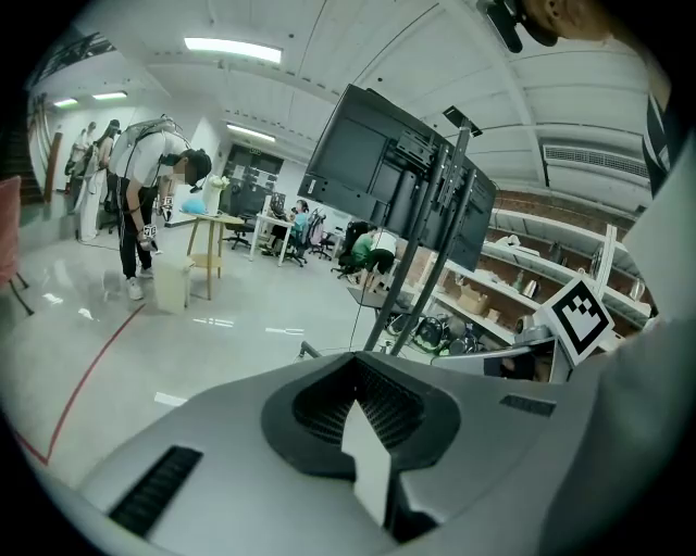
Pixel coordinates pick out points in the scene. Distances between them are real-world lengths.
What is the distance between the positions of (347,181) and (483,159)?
9.485 ft

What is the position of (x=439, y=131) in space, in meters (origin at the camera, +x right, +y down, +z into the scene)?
(1.359, -2.162, 1.843)

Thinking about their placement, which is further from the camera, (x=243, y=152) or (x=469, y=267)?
(x=243, y=152)

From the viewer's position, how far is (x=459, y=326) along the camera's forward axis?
1.679 m

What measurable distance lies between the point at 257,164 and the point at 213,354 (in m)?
5.233

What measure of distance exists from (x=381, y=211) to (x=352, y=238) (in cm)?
276.9

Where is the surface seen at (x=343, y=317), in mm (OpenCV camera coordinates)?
(-79, 511, 1910)

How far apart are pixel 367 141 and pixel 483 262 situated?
2474 mm

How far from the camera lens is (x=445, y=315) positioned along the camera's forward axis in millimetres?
1849

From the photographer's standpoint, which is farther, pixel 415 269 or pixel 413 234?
pixel 415 269

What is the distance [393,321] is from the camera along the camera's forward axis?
1799 mm

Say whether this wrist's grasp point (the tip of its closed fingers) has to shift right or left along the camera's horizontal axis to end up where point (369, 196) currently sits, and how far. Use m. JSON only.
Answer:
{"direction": "right", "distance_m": 0.079}

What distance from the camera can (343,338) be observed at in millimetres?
1513

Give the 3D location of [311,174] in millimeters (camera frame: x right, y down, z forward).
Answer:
(-168, -443, 653)

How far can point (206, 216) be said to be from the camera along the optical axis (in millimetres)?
974

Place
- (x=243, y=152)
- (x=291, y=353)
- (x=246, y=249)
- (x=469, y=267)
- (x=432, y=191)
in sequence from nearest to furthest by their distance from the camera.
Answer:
1. (x=432, y=191)
2. (x=469, y=267)
3. (x=291, y=353)
4. (x=246, y=249)
5. (x=243, y=152)

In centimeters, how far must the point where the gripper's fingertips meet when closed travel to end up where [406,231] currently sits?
75.8

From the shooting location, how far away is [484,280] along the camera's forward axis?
5.139 ft

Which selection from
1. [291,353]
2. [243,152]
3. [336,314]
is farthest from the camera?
[243,152]

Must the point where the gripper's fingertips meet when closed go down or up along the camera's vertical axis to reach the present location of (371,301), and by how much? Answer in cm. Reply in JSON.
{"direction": "down", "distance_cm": 9.0}

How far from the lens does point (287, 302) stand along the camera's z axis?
1.753m

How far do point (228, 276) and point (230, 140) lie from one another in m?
4.551

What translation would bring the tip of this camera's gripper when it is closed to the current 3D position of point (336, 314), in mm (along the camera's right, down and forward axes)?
(-164, 419, 1803)

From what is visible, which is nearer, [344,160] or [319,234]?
[344,160]

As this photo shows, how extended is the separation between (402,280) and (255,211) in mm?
5340

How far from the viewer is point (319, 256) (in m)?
4.681

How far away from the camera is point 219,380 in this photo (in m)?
0.660
